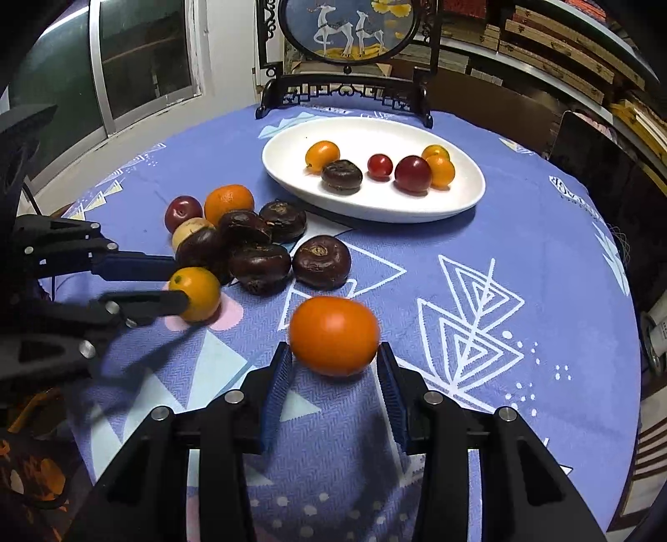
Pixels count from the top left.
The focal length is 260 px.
(1) If this scene were split into depth-ordered layers for compositing, would the layer for the orange fruit located at (334, 334) sit below the layer for the round orange located at (228, 198)?
a. yes
b. no
Solution: b. no
(2) Name the side of the orange fruit located at (334, 334) where the round orange located at (228, 198) isn't, left or right.
a. right
b. left
Solution: a. right
(3) Looking at a see-through print of this image from behind, is the round orange located at (228, 198) to the left or right of the orange fruit located at (334, 334)?
a. right
b. left
Solution: a. right
